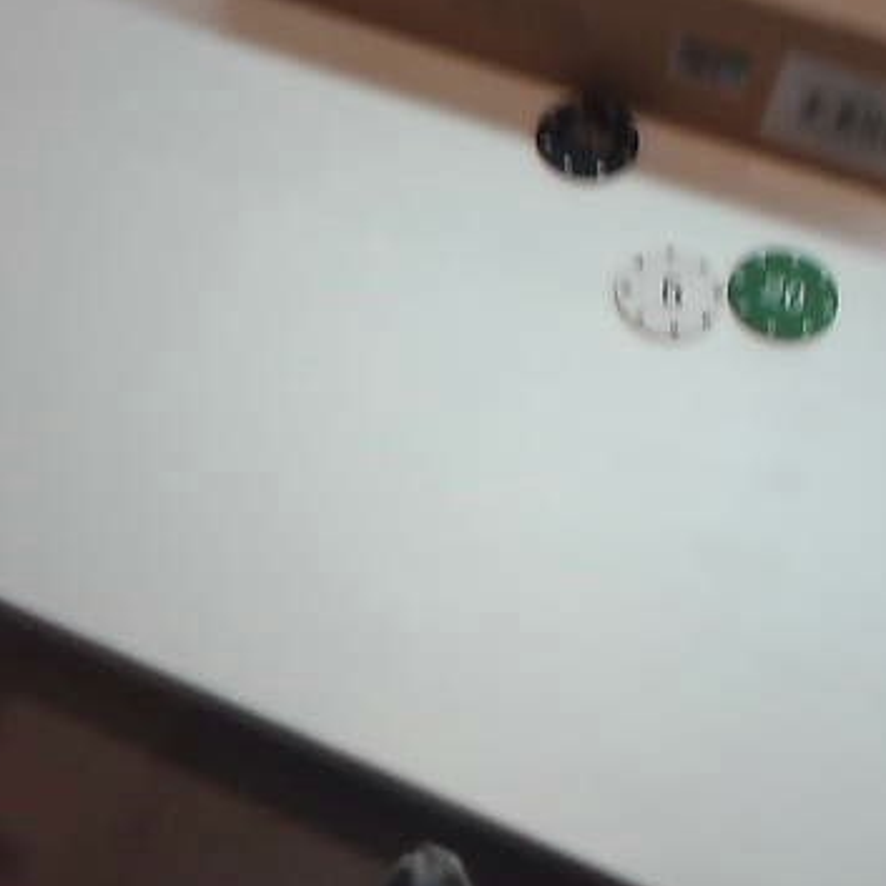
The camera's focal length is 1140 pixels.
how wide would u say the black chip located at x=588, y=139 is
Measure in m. Approx. 0.04 m.
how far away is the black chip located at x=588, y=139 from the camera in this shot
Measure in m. Approx. 0.43 m.
